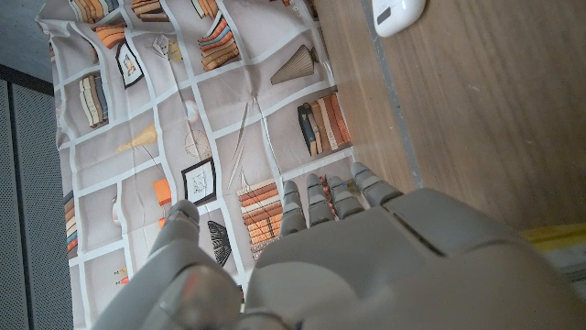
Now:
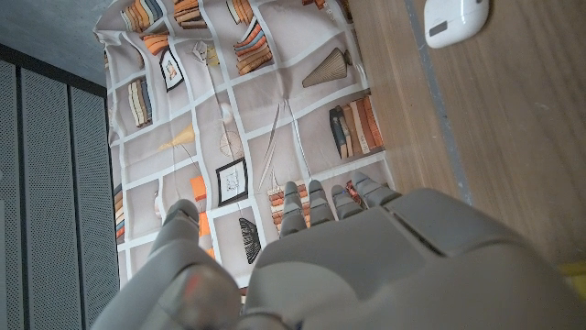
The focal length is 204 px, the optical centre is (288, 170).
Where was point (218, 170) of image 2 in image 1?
[184, 172]
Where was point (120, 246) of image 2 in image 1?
[72, 260]
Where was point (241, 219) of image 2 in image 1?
[209, 222]
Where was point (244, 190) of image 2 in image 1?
[212, 191]
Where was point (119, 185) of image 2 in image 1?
[70, 192]
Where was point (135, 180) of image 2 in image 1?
[89, 185]
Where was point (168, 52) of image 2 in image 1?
[124, 46]
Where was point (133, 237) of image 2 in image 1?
[87, 250]
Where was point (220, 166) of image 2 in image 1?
[186, 167]
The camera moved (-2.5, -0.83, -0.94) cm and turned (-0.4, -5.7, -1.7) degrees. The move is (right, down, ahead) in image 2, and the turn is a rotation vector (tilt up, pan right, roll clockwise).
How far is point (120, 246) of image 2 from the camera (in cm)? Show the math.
Same point in image 1: (72, 260)
Lens distortion: small, but non-square pixels can throw off triangulation
Depth by eye ~ 65.1 cm
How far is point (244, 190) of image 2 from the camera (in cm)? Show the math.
Same point in image 1: (212, 191)
Lens distortion: small
Corrected for the turn = (212, 191) rotated by (0.4, 5.7, 1.7) degrees = (234, 187)
Parallax in x = 234 - 244 = -10 px
Pixels from centre = 234 - 288 = -54 px
Depth = (focal length * move right - pixels from centre * move ahead) / parallax = (204 * (-2.5) - (-54) * (-0.94)) / (-10) = (-510 - 50.76) / (-10) = -560.76 / (-10) = 56.1 cm
